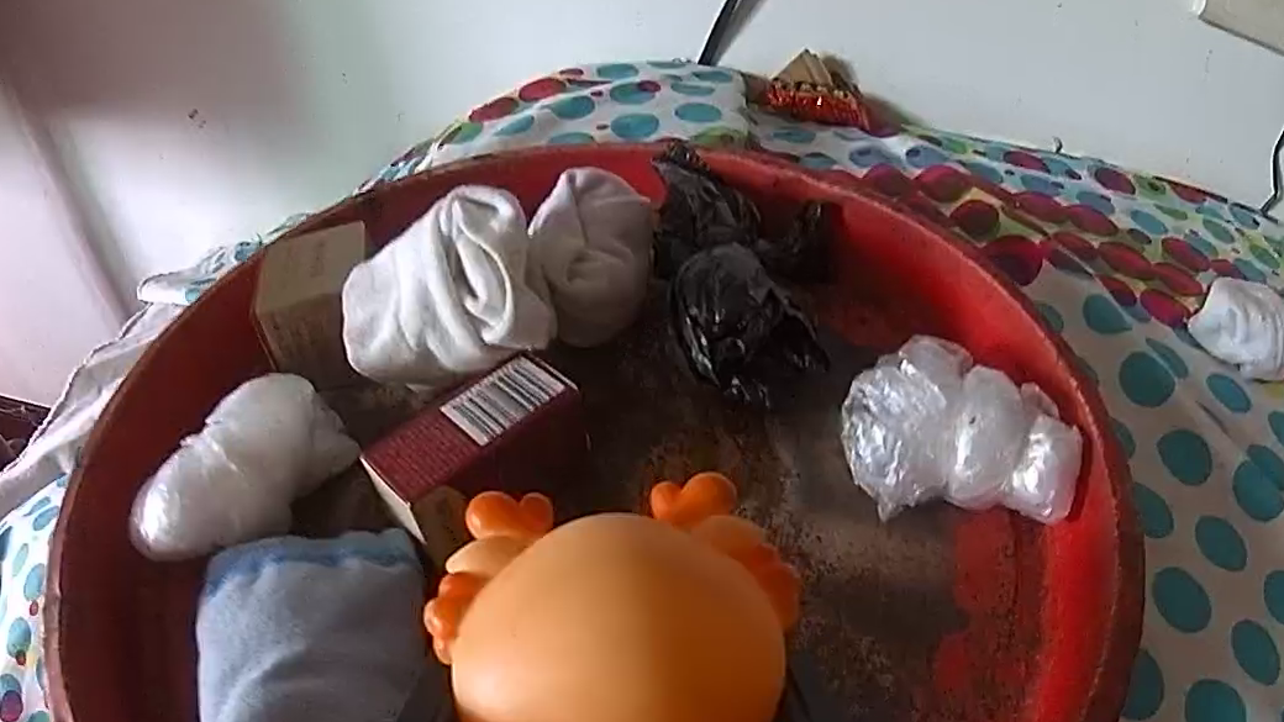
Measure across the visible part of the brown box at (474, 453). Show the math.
Physical size ≈ 6.5 cm
Edge pixels: (394, 514), (571, 381)
Size in pixels = √((571 − 394)² + (514 − 381)²) = 221 px
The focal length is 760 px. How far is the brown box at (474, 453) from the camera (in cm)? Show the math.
Distance = focal length × physical size ÷ size in pixels = 760 × 6.5 ÷ 221 = 22.4 cm
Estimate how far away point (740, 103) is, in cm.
39.0
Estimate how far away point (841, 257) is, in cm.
29.7
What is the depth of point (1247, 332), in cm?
23.8
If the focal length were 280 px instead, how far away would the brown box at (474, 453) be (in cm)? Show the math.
Distance = focal length × physical size ÷ size in pixels = 280 × 6.5 ÷ 221 = 8.2 cm
